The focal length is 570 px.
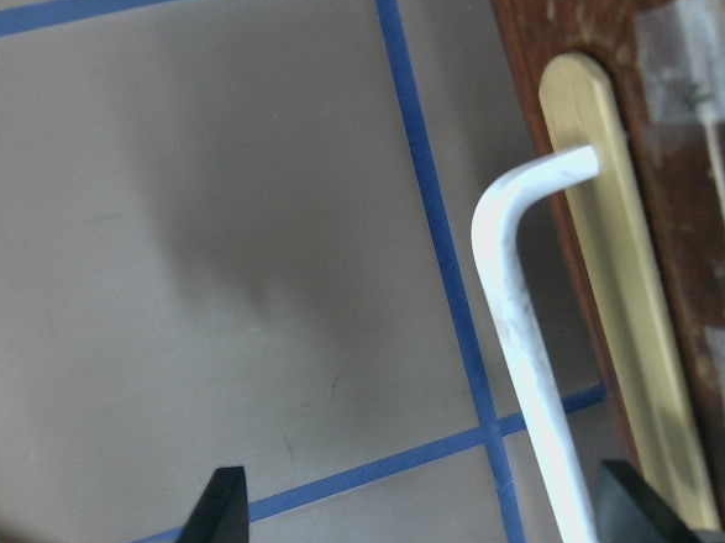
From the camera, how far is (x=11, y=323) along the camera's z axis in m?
0.251

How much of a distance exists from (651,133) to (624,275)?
1.51 inches

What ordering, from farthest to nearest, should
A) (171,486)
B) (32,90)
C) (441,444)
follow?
(441,444) > (171,486) > (32,90)

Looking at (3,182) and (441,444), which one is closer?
(3,182)

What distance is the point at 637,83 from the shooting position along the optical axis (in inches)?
4.31

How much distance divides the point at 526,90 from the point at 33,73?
7.98 inches

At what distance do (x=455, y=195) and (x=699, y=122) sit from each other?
181 millimetres

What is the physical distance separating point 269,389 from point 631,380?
0.555ft

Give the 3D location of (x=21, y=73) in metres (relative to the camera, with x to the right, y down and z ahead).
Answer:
(-0.142, -0.082, 0.240)

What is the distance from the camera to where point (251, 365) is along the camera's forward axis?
271 millimetres

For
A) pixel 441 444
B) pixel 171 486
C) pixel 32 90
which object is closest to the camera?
pixel 32 90

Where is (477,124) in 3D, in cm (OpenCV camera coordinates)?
(5.5, -7.1, 27.6)

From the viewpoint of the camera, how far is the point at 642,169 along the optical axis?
0.388ft

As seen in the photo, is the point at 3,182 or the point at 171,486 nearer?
the point at 3,182

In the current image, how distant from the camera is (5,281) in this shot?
249 mm

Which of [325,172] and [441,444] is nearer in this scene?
[325,172]

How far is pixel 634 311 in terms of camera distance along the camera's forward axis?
0.138 meters

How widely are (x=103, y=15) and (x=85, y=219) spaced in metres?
0.086

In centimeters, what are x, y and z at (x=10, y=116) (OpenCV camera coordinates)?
(-14.7, -6.5, 24.1)

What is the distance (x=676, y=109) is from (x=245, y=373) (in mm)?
217

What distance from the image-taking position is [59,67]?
24.2 centimetres

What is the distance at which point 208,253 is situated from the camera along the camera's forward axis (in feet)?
0.858

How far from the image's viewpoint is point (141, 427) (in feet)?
0.872
